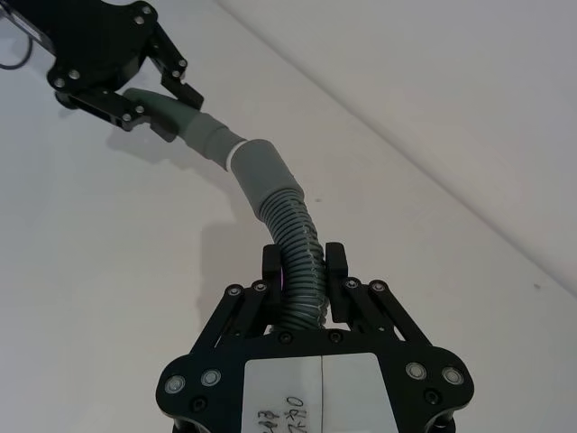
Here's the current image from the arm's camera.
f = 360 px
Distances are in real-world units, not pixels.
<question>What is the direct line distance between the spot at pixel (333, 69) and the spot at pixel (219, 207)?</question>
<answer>approx 26.8 cm</answer>
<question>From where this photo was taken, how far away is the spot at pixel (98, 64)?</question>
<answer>Close to 23.5 cm.</answer>
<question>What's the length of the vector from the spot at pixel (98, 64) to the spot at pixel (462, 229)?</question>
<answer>Best guess: 39.0 cm.</answer>
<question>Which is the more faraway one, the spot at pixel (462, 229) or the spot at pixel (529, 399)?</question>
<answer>I think the spot at pixel (462, 229).</answer>
